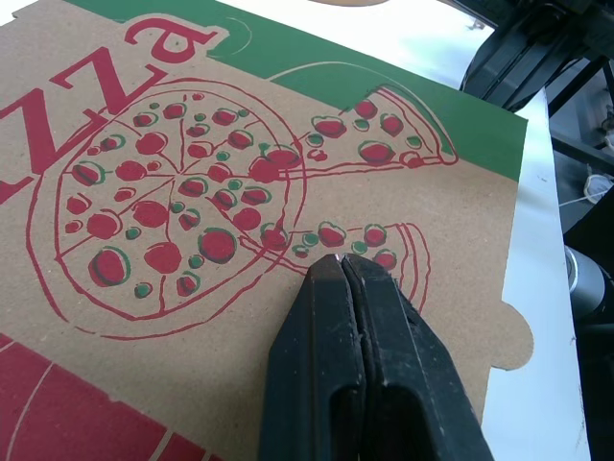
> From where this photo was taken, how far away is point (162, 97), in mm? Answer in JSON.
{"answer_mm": 133}
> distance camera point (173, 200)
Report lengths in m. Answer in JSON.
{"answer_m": 0.108}
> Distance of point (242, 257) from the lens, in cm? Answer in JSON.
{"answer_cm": 10.1}
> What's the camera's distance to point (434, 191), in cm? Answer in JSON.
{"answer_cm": 12.3}
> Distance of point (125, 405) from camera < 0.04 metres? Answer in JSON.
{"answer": false}
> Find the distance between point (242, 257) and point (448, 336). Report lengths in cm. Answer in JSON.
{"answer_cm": 5.6}
